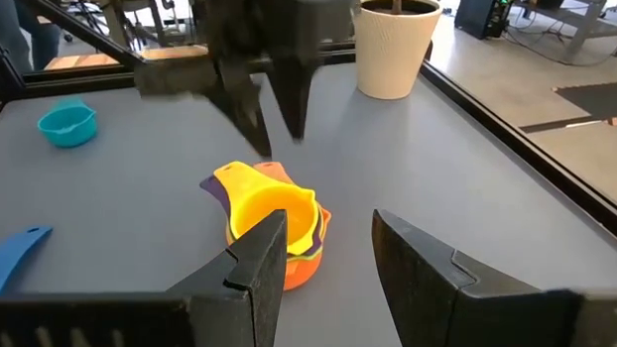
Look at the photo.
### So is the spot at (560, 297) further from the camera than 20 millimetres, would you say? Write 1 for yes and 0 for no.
1

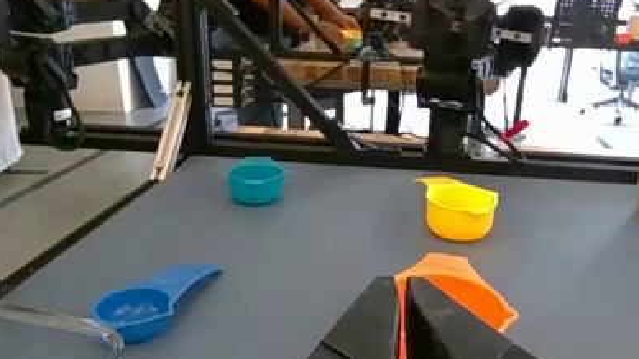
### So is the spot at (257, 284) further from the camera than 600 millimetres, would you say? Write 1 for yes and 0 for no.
0

